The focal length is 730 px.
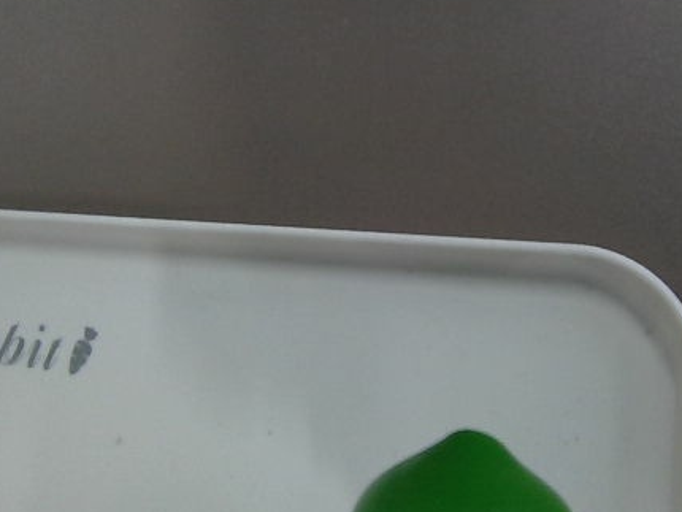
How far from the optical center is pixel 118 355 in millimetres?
253

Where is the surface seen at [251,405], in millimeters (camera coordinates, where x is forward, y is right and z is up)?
(236, -28, -47)

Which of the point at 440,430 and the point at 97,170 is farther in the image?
the point at 97,170

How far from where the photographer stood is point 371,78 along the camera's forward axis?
23.6cm

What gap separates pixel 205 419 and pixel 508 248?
0.111 meters

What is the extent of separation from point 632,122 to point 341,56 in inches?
3.71

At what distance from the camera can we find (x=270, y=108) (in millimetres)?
247

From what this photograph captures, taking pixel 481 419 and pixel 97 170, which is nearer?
pixel 481 419

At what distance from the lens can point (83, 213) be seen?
0.871ft

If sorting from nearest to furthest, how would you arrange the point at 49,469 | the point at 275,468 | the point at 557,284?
the point at 557,284
the point at 275,468
the point at 49,469

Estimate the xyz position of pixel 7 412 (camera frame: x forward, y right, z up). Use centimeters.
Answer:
(26.5, -11.5, -5.4)

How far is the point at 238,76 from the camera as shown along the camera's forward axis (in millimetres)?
251

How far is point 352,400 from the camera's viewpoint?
22.6 cm

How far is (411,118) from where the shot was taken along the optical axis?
231 mm

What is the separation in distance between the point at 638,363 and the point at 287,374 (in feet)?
0.345

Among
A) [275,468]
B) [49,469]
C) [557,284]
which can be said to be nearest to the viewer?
[557,284]

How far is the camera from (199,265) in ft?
0.811

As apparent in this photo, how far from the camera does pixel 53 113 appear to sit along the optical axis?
0.897ft

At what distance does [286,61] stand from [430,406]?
0.401 ft

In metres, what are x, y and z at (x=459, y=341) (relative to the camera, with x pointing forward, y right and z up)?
(0.217, 0.035, -0.026)

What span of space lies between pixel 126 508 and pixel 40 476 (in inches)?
1.36

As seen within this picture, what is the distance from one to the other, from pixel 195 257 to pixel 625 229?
137 mm

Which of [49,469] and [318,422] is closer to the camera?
[318,422]
